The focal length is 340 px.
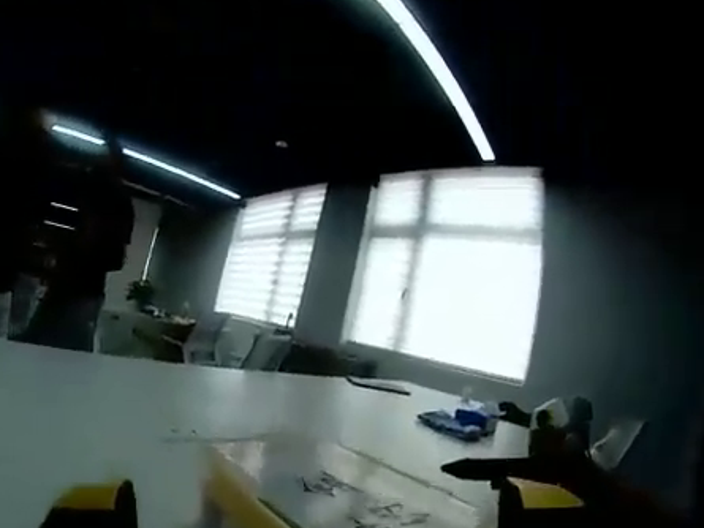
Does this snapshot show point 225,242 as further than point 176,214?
No

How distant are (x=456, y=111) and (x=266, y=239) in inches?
125.01

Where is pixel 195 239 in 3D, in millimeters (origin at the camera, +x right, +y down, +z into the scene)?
(-3008, -571, 6020)

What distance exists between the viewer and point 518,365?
2.21 metres

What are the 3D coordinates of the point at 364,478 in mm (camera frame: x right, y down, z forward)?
(15, 192, 258)

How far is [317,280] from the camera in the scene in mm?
3668

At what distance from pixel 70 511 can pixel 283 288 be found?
13.166 feet

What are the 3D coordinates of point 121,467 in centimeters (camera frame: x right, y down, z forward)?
(-26.9, 22.4, 26.5)

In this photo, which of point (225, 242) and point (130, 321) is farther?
point (225, 242)

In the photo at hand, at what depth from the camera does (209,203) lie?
5840 millimetres

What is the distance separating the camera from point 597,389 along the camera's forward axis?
69.69 inches

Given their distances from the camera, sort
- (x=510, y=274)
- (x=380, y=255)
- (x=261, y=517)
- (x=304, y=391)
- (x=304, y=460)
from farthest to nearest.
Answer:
(x=380, y=255) → (x=510, y=274) → (x=304, y=391) → (x=304, y=460) → (x=261, y=517)

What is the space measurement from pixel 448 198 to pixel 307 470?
3.04 m

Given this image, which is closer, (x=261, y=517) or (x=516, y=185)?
(x=261, y=517)

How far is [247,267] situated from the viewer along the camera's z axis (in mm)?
4617

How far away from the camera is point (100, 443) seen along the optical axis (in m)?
0.30

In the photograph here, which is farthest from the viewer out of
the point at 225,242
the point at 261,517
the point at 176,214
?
the point at 176,214

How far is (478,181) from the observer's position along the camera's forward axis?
287.5 cm

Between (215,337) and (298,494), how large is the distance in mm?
2991

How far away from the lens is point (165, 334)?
2.84 m

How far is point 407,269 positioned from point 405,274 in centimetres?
4.8

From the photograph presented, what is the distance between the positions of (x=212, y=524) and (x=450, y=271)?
277.2 centimetres

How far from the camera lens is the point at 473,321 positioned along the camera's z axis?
8.352 ft
